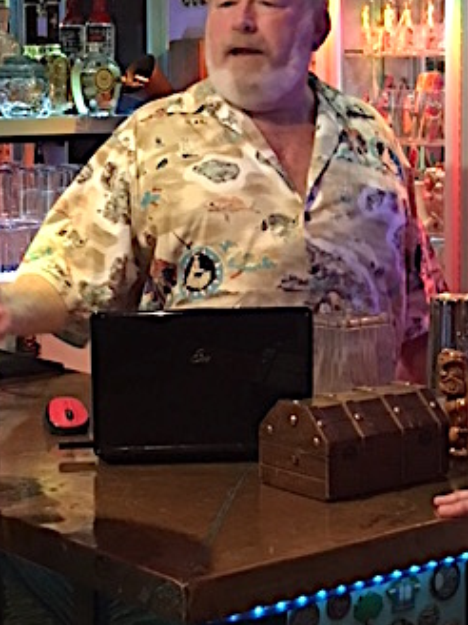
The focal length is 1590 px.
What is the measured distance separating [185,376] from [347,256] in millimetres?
805

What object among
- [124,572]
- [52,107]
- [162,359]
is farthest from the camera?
[52,107]

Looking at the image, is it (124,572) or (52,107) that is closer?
(124,572)

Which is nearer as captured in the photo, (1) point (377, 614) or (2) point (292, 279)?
(1) point (377, 614)

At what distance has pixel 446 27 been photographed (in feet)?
23.1

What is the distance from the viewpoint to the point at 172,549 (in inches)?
85.7

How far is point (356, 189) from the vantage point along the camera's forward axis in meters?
3.36

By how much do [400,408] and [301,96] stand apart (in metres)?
1.13

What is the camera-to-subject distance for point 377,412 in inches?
97.7

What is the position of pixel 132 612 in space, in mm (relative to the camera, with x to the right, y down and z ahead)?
(-148, 436, 2358)

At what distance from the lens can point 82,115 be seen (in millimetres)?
5417

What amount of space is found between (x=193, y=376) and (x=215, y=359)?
46 mm

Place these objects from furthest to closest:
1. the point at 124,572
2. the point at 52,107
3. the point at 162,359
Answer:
the point at 52,107
the point at 162,359
the point at 124,572

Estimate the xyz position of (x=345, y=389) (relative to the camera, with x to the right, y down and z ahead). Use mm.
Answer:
(193, 133, 2761)

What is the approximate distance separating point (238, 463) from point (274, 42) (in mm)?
1085

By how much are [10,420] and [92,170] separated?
64 centimetres

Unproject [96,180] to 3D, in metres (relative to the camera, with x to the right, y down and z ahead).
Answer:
(-0.29, -0.28, 3.33)

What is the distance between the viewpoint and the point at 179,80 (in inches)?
260

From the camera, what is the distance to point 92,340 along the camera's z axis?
2537 millimetres

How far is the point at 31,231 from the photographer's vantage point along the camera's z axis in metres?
5.20

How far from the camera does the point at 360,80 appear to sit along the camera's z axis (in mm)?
7715

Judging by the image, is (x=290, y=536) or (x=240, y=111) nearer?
(x=290, y=536)

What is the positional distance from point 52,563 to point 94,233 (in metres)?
1.14
